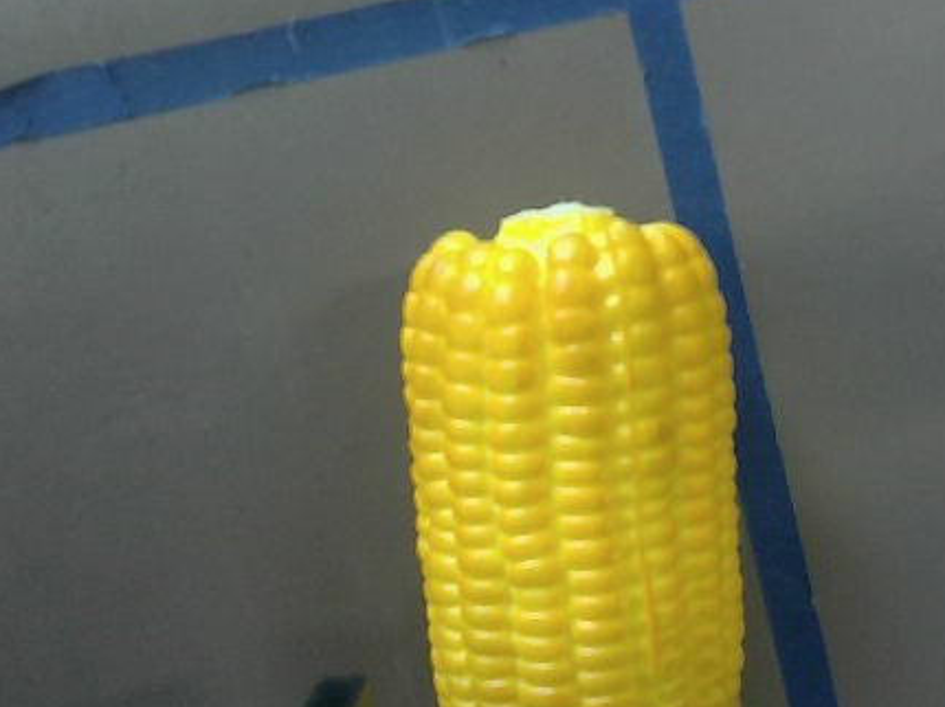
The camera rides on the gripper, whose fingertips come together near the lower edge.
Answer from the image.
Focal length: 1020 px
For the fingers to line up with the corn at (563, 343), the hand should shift 1.7 cm left.
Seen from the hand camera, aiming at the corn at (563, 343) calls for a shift up.
